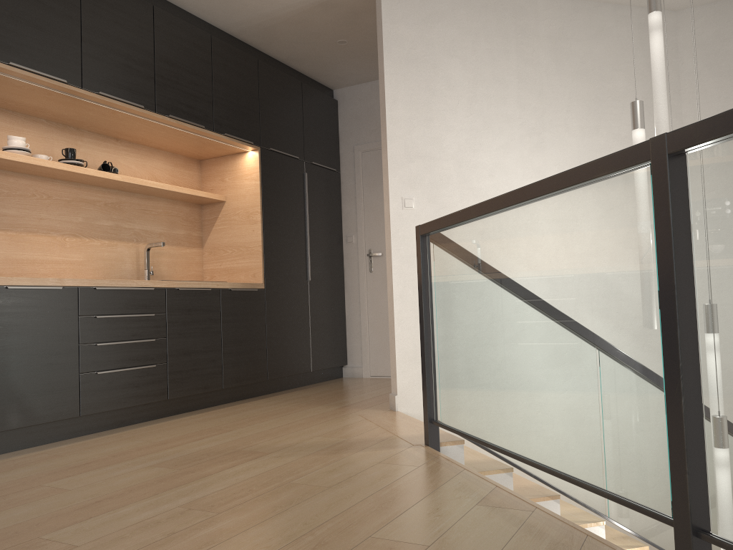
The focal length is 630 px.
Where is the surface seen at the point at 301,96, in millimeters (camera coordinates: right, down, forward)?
(-555, -1529, 5434)

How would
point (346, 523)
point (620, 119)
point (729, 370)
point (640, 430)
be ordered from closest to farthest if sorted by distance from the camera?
point (729, 370) < point (640, 430) < point (346, 523) < point (620, 119)

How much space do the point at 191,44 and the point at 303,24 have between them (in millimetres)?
839

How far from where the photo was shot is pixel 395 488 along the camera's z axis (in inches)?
87.1

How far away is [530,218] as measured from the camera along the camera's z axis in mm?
2035

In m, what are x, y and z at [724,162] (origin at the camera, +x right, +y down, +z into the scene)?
(0.74, -0.23, 1.31)

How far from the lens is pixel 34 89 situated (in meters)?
3.43

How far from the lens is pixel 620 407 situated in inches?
64.4

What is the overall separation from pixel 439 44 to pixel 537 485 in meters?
2.72

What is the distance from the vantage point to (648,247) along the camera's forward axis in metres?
1.53

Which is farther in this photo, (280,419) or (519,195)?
(280,419)

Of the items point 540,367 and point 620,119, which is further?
point 620,119

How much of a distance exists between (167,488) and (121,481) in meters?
0.25

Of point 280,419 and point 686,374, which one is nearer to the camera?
point 686,374

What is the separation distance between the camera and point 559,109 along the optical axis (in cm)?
429

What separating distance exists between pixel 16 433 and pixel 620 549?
9.19ft

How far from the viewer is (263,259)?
4833mm

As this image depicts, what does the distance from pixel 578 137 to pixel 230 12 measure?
2.53 meters

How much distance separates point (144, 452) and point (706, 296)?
2495mm

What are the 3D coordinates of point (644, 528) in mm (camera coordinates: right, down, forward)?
(1389, 1264, 3171)

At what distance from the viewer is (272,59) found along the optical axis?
17.0 feet

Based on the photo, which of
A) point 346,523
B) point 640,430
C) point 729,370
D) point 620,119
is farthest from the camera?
point 620,119

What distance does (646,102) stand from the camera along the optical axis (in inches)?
177
